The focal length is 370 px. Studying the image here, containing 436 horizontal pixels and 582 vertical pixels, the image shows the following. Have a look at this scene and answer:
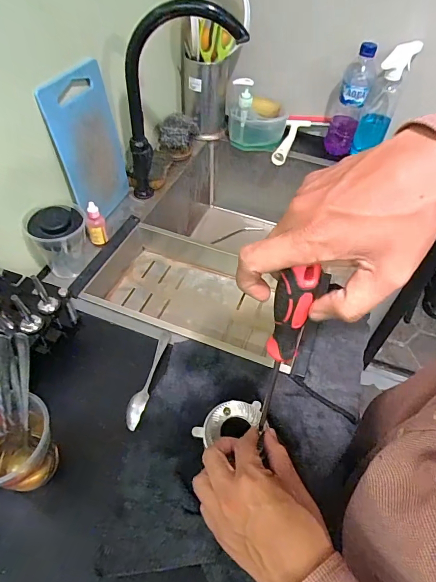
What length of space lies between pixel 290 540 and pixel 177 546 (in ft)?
0.476

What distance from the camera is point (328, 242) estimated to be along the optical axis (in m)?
0.232

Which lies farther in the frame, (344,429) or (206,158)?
(206,158)

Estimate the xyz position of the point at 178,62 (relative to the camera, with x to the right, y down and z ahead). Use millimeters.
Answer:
(-82, -480, 783)

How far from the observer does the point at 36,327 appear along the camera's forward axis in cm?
46.9

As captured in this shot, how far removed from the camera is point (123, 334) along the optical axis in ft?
1.787

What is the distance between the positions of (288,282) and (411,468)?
20.0 cm

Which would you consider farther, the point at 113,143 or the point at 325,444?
the point at 113,143

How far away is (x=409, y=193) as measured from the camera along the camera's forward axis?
8.77 inches

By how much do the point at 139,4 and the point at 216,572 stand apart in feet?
4.069

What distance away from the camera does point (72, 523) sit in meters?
0.394

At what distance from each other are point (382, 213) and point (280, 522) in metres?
0.248

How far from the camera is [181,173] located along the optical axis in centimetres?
82.6

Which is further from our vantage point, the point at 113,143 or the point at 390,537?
the point at 113,143

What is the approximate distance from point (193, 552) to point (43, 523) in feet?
0.533

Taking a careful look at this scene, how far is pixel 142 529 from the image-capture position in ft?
1.279

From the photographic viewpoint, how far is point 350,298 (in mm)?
243

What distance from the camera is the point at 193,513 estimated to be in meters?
0.394

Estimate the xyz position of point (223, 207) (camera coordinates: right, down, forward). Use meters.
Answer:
(0.014, -0.233, 1.048)

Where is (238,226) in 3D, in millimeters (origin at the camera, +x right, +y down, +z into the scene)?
(59, -182, 1046)

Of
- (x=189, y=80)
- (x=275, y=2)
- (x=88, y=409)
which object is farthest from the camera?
(x=275, y=2)

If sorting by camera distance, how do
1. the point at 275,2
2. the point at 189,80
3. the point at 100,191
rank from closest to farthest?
1. the point at 100,191
2. the point at 189,80
3. the point at 275,2

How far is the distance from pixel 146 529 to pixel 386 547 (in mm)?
232
